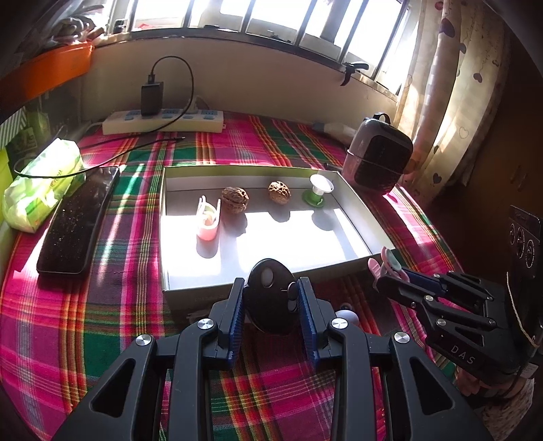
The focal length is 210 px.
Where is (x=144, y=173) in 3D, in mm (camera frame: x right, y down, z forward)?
(-174, -78, 240)

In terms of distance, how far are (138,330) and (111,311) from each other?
30 mm

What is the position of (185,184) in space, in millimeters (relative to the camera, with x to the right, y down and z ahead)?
(-100, -54, 227)

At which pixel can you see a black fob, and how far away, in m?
(269, 298), 0.104 m

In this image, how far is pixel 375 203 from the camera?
34.8 cm

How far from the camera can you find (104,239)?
0.162m

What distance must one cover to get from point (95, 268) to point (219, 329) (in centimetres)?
15.8

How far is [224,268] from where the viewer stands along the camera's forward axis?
18.3cm

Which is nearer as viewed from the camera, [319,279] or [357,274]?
[319,279]

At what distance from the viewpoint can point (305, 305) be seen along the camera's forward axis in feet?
0.294

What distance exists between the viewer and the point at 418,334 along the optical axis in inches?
7.23

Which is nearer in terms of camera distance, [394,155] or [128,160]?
[128,160]

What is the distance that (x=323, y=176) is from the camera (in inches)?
10.88

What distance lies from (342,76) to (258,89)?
0.820 ft

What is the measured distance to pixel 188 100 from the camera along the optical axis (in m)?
0.407

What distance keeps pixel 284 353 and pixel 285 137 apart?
429 millimetres

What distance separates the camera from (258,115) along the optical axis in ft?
1.628

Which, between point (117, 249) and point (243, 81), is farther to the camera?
point (243, 81)
